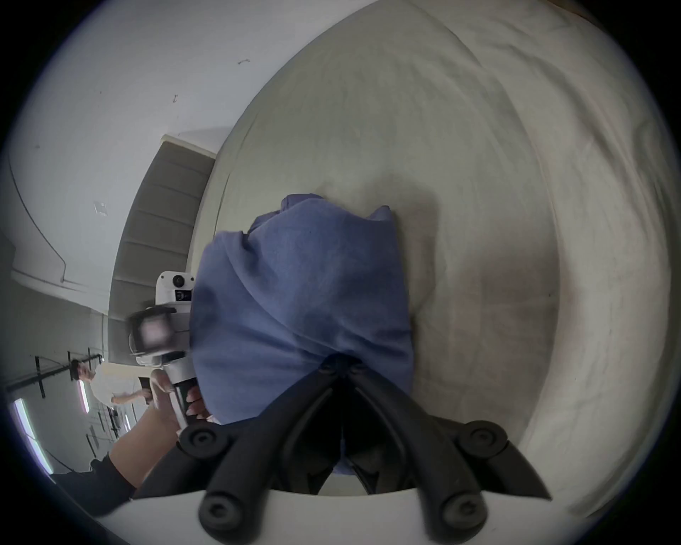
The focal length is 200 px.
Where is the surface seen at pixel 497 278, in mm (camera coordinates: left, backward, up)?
(-66, -68, -2)

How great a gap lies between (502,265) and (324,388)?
90 millimetres

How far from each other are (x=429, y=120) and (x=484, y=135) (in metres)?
0.037

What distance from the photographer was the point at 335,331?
0.330ft

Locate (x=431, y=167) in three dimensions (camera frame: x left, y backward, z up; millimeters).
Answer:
(-49, -91, 56)

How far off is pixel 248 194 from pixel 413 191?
24.7cm

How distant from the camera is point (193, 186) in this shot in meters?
0.801

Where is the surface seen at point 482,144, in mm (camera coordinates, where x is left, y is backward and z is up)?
(-73, -72, 66)

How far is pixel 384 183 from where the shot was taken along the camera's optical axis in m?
0.110

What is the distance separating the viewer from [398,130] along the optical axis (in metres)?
0.108

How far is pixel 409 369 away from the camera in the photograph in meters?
0.089

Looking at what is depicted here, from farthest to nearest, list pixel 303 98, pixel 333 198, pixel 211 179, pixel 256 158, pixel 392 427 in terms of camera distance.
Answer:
pixel 211 179 → pixel 256 158 → pixel 303 98 → pixel 333 198 → pixel 392 427

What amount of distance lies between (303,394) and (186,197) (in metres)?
1.107

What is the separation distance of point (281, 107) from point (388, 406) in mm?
439

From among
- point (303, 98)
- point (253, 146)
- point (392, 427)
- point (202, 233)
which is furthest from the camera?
point (202, 233)

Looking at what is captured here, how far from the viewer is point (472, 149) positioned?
0.076 meters

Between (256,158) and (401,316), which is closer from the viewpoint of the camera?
(401,316)

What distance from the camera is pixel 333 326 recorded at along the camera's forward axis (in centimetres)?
10.1

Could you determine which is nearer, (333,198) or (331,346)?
(331,346)

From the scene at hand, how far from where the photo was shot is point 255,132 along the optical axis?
0.346 meters

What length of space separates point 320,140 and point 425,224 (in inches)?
5.46

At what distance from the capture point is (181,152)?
0.751 metres

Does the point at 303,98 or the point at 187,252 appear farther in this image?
the point at 187,252
